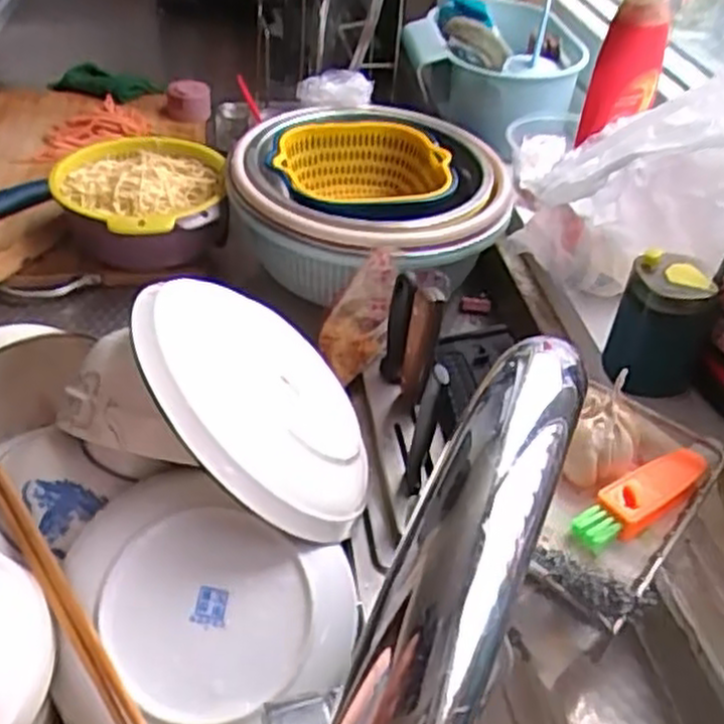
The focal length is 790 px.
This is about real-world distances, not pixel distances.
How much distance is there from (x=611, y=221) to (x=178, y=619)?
38.3 cm

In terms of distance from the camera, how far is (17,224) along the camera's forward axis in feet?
2.460

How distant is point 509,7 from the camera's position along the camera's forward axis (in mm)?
1052

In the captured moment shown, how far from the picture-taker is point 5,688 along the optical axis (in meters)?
0.387

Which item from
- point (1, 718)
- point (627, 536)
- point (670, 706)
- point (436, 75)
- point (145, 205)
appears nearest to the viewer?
point (1, 718)

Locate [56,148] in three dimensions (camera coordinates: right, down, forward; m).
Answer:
(-0.343, -0.240, 0.884)

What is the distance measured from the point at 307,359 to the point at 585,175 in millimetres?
224

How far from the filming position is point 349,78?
80.5 centimetres

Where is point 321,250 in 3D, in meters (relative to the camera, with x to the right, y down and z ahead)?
(-0.033, -0.091, 0.642)

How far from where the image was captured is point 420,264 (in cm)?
64.4

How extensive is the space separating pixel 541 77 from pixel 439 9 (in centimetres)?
23.0

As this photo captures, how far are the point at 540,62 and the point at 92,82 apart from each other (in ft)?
1.912

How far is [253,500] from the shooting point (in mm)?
434

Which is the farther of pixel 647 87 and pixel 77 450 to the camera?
pixel 647 87

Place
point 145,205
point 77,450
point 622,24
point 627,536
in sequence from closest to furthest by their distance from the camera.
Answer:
point 627,536 → point 77,450 → point 622,24 → point 145,205

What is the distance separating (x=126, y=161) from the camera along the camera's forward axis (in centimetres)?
76.3

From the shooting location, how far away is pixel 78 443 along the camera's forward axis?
20.34 inches

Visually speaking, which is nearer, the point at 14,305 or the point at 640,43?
the point at 640,43

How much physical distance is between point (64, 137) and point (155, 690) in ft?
2.308

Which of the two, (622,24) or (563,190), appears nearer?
(563,190)

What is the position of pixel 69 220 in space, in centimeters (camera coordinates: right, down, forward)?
(-26.4, -12.8, 71.2)

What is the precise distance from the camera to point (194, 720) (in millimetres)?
420

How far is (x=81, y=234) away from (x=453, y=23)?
474mm
